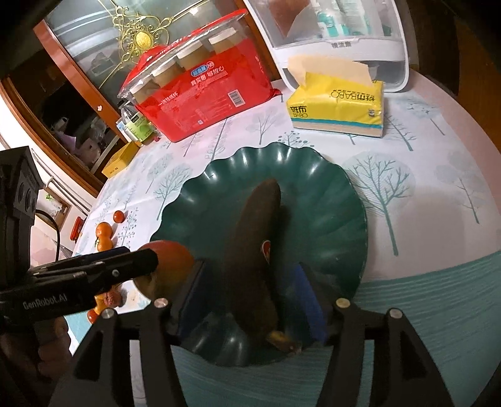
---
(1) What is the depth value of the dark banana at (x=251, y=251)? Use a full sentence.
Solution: The dark banana at (x=251, y=251) appears at a camera distance of 15.3 cm.
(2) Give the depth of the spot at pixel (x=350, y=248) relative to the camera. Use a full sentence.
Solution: The camera is separated from the spot at pixel (x=350, y=248) by 13.1 cm.
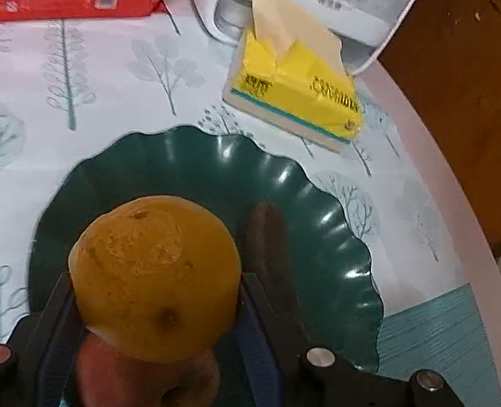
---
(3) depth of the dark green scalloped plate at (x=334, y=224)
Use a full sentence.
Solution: The distance between the lens and the dark green scalloped plate at (x=334, y=224) is 30.6 cm.
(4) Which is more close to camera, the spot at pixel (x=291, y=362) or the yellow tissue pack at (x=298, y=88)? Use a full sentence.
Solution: Of the yellow tissue pack at (x=298, y=88) and the spot at pixel (x=291, y=362), the one nearer the lens is the spot at pixel (x=291, y=362).
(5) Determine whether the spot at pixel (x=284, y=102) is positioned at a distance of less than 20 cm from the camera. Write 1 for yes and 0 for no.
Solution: 0
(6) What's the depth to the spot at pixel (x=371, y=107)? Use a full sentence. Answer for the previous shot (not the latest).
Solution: The camera sees the spot at pixel (x=371, y=107) at a depth of 16.6 cm.
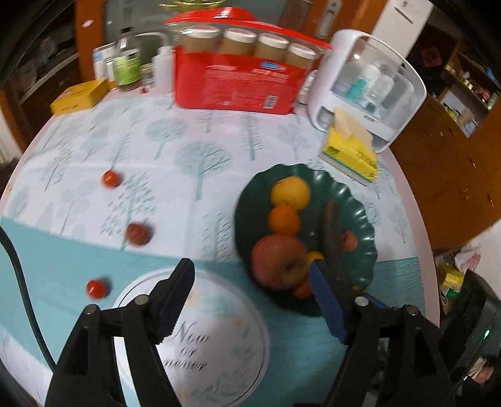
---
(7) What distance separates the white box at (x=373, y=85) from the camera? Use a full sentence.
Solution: From the viewpoint of this photo, the white box at (x=373, y=85) is 33.9 cm away.
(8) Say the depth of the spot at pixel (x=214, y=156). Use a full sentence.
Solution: Along the camera's viewing axis, the spot at pixel (x=214, y=156) is 32.3 cm out.
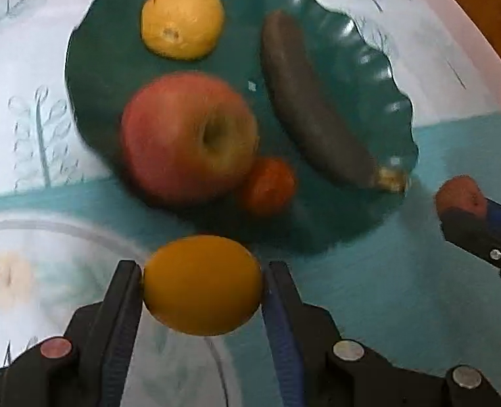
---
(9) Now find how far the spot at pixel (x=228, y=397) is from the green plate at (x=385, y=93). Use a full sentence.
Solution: The green plate at (x=385, y=93) and the spot at pixel (x=228, y=397) are 24.0 cm apart.
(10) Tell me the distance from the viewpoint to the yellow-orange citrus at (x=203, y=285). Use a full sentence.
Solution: From the lens, the yellow-orange citrus at (x=203, y=285) is about 10.8 cm away.
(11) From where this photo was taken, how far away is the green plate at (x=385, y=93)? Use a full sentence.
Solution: From where the picture was taken, the green plate at (x=385, y=93) is about 29.6 cm away.
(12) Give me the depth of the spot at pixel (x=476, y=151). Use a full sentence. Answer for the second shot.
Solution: The range from the camera to the spot at pixel (x=476, y=151) is 155.9 cm.
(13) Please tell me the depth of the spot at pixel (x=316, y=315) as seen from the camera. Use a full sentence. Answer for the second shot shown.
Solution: The distance between the lens and the spot at pixel (x=316, y=315) is 26.8 cm.
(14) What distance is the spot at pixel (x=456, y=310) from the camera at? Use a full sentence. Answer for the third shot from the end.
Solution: The spot at pixel (x=456, y=310) has a depth from the camera of 36.7 cm.
